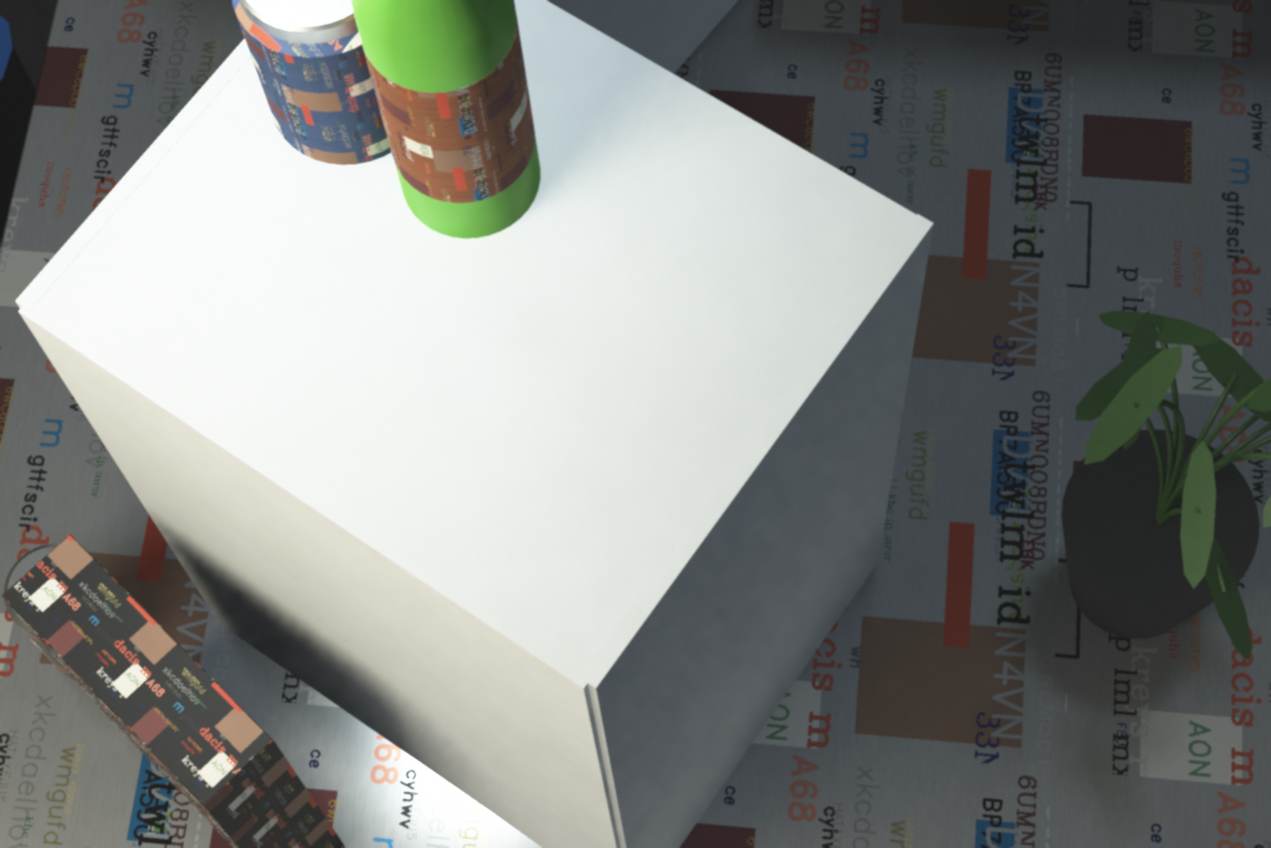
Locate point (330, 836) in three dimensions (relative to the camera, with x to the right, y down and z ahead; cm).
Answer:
(-21.1, 28.6, 162.5)

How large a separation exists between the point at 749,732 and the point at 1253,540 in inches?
14.63

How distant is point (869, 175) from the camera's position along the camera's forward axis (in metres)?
1.866

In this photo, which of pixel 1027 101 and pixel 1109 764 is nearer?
pixel 1109 764

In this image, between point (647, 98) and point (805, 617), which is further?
point (805, 617)

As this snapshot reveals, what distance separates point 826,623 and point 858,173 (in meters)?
0.390

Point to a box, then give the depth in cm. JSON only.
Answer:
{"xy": [168, 704], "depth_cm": 142.2}

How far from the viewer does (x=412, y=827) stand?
167.3cm

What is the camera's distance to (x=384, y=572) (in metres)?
1.222

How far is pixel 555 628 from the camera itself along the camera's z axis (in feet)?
3.840

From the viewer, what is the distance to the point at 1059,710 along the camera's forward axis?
5.538 feet

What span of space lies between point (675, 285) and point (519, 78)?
0.489 ft

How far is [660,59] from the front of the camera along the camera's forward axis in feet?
6.112

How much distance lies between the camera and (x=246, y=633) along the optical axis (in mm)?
1693

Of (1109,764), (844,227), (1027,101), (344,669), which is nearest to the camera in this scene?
(844,227)

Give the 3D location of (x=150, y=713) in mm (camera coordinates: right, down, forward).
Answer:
(-293, 175, 1420)

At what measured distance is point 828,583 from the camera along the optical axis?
1.596m

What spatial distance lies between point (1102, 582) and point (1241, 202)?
0.406 m
